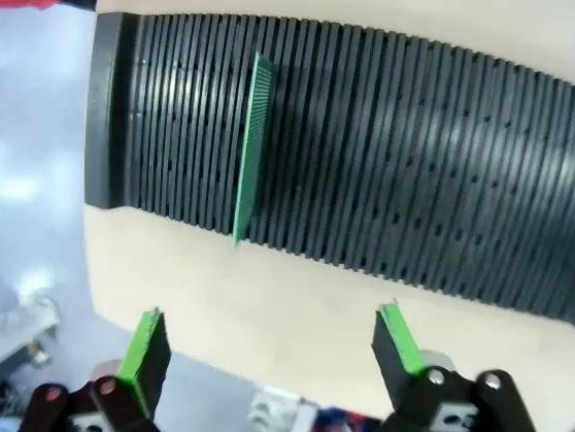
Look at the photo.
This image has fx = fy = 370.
Identify the one closer to the camera: the rack @ <408, 165> or the point at <81, 430>. Reply in plain English. Answer: Of the rack @ <408, 165> and the point at <81, 430>, the one in front from the camera's view is the point at <81, 430>.
Identify the one closer to the camera: the point at <70, 66> or the point at <141, 140>. Reply in plain English. Answer: Of the point at <70, 66> and the point at <141, 140>, the one in front from the camera's view is the point at <141, 140>.
Identify the one closer to the camera: the point at <194, 136> or the point at <179, 263>. Reply in plain English. Answer: Of the point at <194, 136> and the point at <179, 263>, the one in front from the camera's view is the point at <194, 136>.
